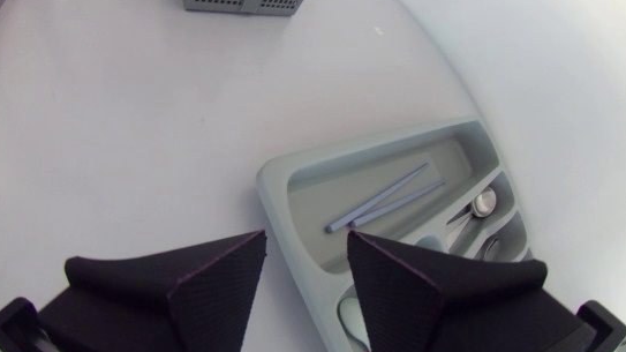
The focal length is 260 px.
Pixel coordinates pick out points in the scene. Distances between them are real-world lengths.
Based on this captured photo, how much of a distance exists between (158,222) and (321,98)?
0.619 feet

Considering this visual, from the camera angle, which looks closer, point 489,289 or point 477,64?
point 489,289

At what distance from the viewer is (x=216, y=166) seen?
0.580 feet

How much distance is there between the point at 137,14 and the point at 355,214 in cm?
29.0

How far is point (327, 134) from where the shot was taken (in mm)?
242

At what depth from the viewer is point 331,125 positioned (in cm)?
24.9

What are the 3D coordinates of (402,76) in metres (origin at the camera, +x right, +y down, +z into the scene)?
(0.142, -0.155, 0.374)

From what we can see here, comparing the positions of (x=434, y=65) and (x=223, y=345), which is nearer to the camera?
(x=223, y=345)

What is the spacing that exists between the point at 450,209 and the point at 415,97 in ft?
0.706

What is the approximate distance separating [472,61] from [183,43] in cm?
62.4

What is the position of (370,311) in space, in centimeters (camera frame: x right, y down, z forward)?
(2.3, 5.5, 9.4)

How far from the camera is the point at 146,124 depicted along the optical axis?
0.525ft

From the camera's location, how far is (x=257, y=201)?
0.183 metres

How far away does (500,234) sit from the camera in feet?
1.044

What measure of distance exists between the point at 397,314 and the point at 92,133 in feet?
0.675

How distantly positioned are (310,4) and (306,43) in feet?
0.369

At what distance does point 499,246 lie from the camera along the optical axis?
306mm

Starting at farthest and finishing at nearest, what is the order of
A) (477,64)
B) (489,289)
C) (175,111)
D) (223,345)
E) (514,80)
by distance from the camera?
(477,64), (514,80), (175,111), (223,345), (489,289)

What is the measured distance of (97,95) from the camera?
0.471 feet

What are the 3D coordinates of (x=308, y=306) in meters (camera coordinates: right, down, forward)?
(-0.003, 0.079, 0.145)

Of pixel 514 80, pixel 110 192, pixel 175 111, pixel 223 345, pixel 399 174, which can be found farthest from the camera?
pixel 514 80

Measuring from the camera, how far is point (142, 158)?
0.150 meters

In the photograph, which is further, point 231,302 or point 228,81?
point 228,81
